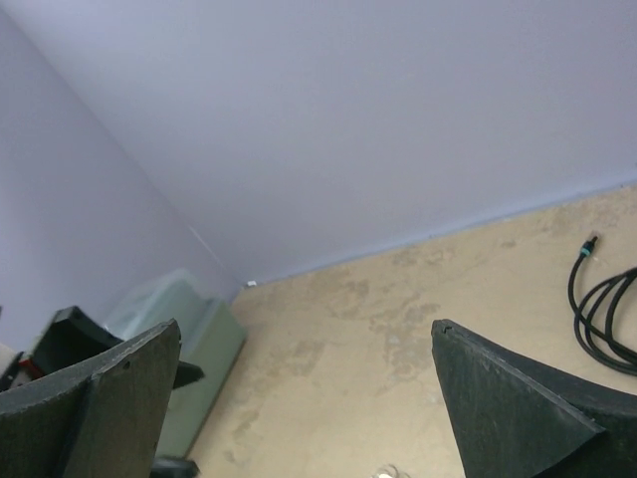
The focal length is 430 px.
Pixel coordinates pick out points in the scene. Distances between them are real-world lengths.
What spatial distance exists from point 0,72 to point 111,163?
269mm

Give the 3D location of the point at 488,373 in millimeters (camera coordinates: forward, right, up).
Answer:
(102, 40, -32)

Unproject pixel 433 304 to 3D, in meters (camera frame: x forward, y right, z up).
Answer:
(0.684, 0.181, -0.103)

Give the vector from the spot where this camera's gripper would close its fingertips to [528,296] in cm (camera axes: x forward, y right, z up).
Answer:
(44.0, 28.9, -5.0)

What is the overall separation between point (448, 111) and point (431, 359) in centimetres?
39.3

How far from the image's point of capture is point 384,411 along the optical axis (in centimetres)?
57.4

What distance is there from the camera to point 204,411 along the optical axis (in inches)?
30.80

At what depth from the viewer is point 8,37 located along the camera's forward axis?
88.8 centimetres

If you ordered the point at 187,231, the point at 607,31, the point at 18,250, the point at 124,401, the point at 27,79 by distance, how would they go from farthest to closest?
the point at 187,231
the point at 27,79
the point at 18,250
the point at 607,31
the point at 124,401

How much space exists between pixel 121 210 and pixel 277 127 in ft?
1.414

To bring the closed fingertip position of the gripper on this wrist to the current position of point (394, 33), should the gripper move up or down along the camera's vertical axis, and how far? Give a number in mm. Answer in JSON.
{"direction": "up", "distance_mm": 341}

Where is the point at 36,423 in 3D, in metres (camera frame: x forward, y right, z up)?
(0.069, -0.046, -0.030)

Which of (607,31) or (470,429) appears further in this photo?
(607,31)

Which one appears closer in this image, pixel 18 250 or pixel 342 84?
pixel 342 84

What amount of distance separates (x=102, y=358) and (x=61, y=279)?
883 millimetres

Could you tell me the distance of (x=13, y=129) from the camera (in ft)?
2.790

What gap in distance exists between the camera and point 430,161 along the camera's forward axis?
0.771 meters

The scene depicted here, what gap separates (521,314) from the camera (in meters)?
0.573

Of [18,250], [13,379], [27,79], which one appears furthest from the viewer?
[27,79]

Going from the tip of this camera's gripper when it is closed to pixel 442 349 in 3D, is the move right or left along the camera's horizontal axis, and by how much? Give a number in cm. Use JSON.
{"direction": "right", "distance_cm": 4.3}

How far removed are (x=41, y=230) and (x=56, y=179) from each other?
117 mm

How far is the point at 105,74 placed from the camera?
911mm

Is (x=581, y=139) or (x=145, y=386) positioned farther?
(x=581, y=139)

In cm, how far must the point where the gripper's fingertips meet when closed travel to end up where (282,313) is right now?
80.2

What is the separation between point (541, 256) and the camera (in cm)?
63.1

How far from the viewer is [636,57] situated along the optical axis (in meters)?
0.573

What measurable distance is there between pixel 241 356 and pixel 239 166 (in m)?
0.401
